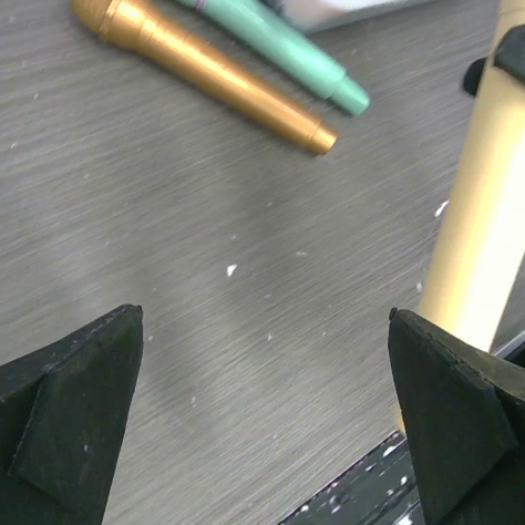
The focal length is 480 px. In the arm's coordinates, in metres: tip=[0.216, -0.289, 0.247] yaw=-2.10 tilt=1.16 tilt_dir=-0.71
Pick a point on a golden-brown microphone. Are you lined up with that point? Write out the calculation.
Golden-brown microphone: at (121, 16)
Spot straight below the gripper: (150, 358)
Offset right in the image ≈ -0.045 m
Offset up in the image ≈ 0.241 m
Image right, in the arm's axes = (cos(yaw), sin(yaw)) = (cos(-2.10), sin(-2.10)) = (-0.505, -0.863)
Image up, in the arm's axes = (-sin(yaw), cos(yaw)) = (0.863, -0.505)
Move = offset right × image right + offset up × image up = -0.045 × (-0.505, -0.863) + 0.241 × (0.863, -0.505) = (0.231, -0.083) m
Goal = tip + move = (0.216, -0.289) + (0.231, -0.083) = (0.447, -0.372) m
Length of the move = √(0.231² + (-0.083)²) = 0.245 m
Lined up (within 0.02 m)? 0.245 ≥ 0.02, so no
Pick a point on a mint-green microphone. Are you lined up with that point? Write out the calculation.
Mint-green microphone: at (247, 18)
Spot straight below the gripper: (150, 358)
Offset right in the image ≈ 0.054 m
Offset up in the image ≈ 0.276 m
Image right, in the arm's axes = (cos(yaw), sin(yaw)) = (cos(-2.10), sin(-2.10)) = (-0.505, -0.863)
Image up, in the arm's axes = (-sin(yaw), cos(yaw)) = (0.863, -0.505)
Move = offset right × image right + offset up × image up = 0.054 × (-0.505, -0.863) + 0.276 × (0.863, -0.505) = (0.211, -0.186) m
Goal = tip + move = (0.216, -0.289) + (0.211, -0.186) = (0.427, -0.475) m
Length of the move = √(0.211² + (-0.186)²) = 0.281 m
Lined up (within 0.02 m)? 0.281 ≥ 0.02, so no
